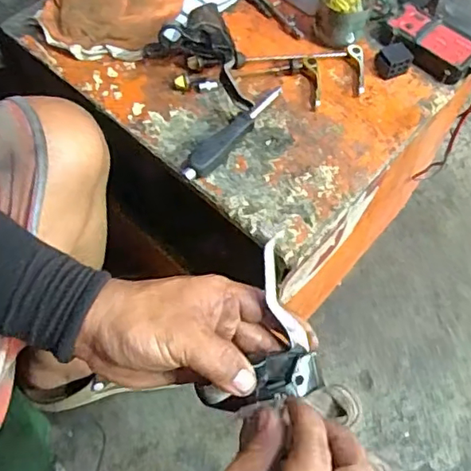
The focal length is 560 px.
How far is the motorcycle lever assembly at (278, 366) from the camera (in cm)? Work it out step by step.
Opposite edges: (270, 239), (269, 403)
Physical size ~ 11.7 cm
Size in pixels = sqrt((270 - 269)**2 + (403 - 239)**2) = 164 px
Depth = focal length * physical size / size in pixels = 560 * 11.7 / 164 = 40.0 cm
